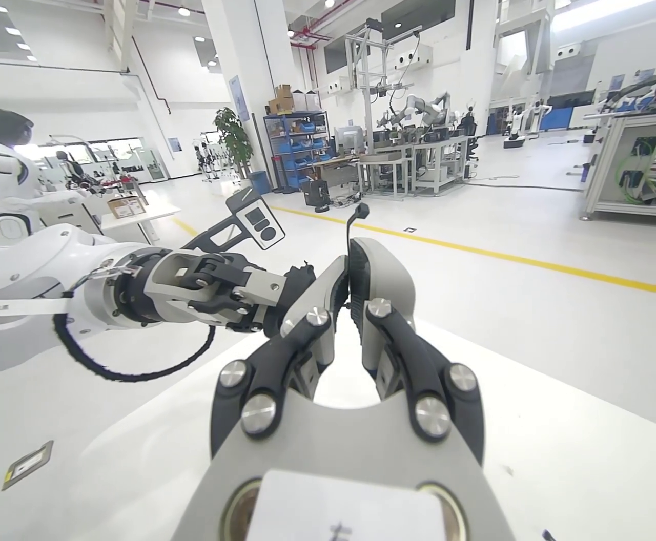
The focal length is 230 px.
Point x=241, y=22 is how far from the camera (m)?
4.251 m.
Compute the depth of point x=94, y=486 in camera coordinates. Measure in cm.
32.1 cm.
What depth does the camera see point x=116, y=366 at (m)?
1.422 m.
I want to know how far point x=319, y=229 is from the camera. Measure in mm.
3123 mm.
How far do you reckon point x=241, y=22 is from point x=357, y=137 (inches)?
120.6 in.
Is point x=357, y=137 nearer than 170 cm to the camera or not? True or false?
False.
